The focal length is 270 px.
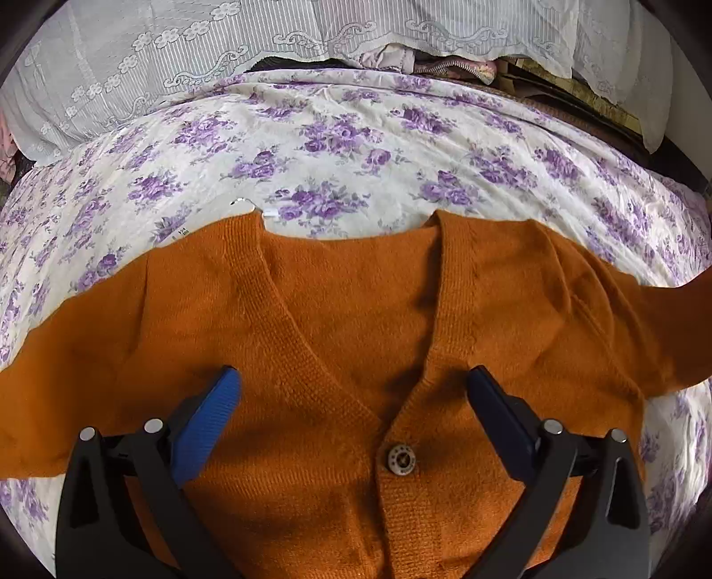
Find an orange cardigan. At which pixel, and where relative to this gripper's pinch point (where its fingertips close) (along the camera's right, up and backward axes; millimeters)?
(338, 321), offset (-6, 22, 2)

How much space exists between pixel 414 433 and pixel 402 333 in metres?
0.047

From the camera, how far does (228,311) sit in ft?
0.422

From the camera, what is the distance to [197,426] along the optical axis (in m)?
0.070

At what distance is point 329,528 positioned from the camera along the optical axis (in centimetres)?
7.5

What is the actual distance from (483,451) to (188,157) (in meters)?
0.326

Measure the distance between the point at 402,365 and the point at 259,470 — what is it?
0.075 metres

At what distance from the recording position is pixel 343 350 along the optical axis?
120 mm

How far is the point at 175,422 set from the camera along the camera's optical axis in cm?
6.5

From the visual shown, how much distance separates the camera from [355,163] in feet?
0.699

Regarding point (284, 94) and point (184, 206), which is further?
point (284, 94)

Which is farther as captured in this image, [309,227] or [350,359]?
[309,227]

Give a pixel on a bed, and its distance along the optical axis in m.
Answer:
(338, 134), 0.231 m

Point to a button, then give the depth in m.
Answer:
(401, 459), 0.088 m

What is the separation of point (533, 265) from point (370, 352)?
0.117 meters

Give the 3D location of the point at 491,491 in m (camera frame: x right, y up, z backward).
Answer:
(0.057, -0.081, -0.080)

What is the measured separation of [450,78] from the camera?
0.367 m

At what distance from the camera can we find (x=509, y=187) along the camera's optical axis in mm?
200

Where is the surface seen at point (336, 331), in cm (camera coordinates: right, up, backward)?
(-0.7, -1.7, -12.6)

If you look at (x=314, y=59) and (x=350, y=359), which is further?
(x=314, y=59)
